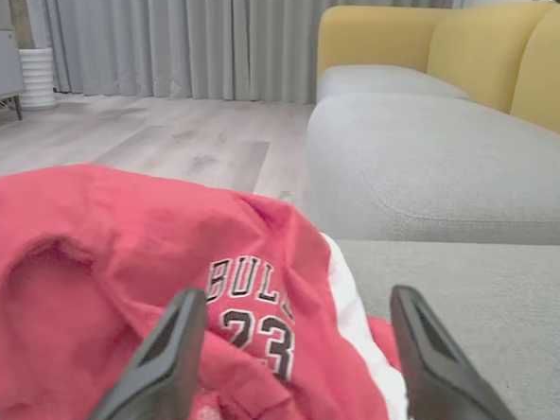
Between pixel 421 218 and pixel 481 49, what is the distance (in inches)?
59.27

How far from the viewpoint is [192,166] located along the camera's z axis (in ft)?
6.42

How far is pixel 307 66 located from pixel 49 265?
11.803 feet

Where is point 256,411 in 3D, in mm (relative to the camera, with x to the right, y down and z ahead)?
(-9, 77, 168)

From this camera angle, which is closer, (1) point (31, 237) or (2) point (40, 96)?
(1) point (31, 237)

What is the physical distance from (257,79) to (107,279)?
3606 millimetres

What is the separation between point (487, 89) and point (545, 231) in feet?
4.22

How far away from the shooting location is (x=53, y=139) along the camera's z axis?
230.6 cm

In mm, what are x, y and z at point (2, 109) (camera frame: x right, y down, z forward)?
(-1692, -609, 2914)

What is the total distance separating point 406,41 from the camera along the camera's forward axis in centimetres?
266.7

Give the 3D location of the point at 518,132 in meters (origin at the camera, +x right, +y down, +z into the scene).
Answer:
(0.506, -0.163, 0.980)

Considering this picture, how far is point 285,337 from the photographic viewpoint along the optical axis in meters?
0.19

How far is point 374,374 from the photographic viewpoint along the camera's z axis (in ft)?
0.70

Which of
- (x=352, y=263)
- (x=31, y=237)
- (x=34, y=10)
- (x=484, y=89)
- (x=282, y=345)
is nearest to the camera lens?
(x=31, y=237)

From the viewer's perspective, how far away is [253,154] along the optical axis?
216.2cm

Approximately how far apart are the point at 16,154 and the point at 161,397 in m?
2.29

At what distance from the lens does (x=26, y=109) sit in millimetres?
2983

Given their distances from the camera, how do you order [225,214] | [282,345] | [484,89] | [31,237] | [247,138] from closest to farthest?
[31,237]
[282,345]
[225,214]
[484,89]
[247,138]

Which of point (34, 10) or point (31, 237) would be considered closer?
point (31, 237)

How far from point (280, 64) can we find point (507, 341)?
3519 mm

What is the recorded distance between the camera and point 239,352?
0.564ft

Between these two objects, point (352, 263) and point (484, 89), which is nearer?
point (352, 263)

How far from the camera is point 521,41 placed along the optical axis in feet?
5.09
